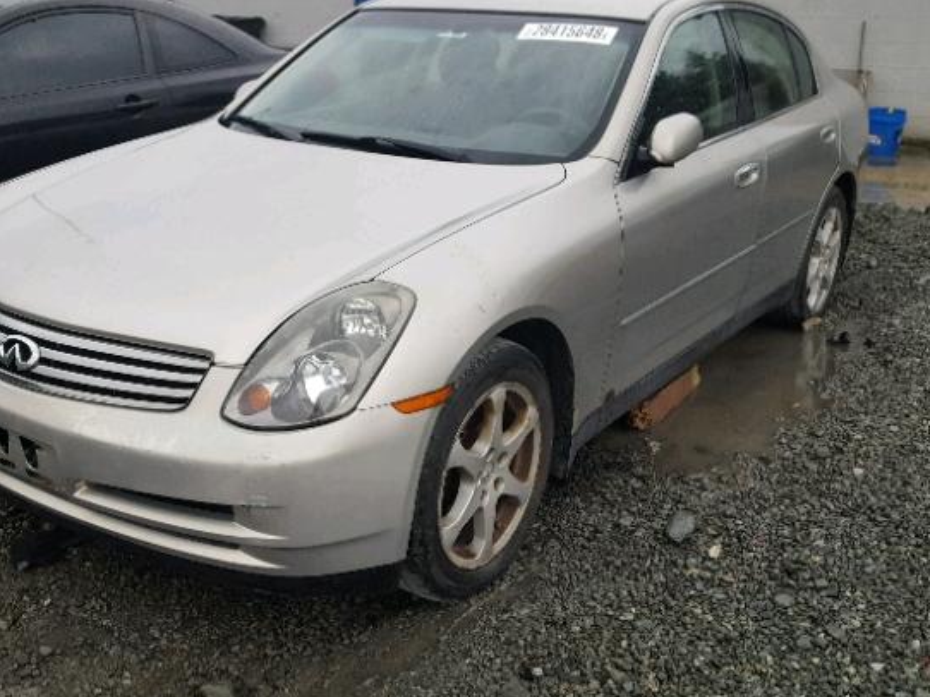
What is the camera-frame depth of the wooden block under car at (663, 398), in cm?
408.2
